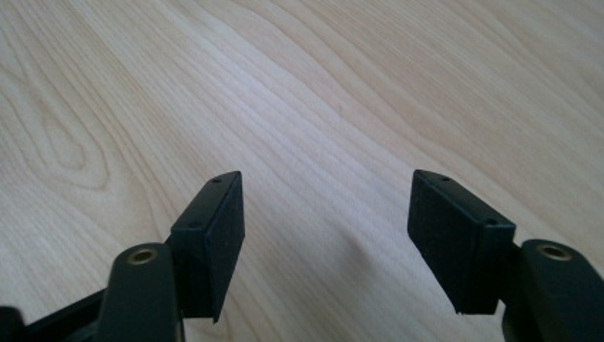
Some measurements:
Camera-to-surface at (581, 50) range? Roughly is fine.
200 millimetres

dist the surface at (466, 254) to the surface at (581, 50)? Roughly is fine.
216 millimetres

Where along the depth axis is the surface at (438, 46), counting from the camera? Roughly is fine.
184 millimetres

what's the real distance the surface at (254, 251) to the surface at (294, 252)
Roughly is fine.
16 millimetres

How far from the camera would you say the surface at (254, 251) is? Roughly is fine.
123 millimetres

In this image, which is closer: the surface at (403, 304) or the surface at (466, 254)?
The surface at (466, 254)

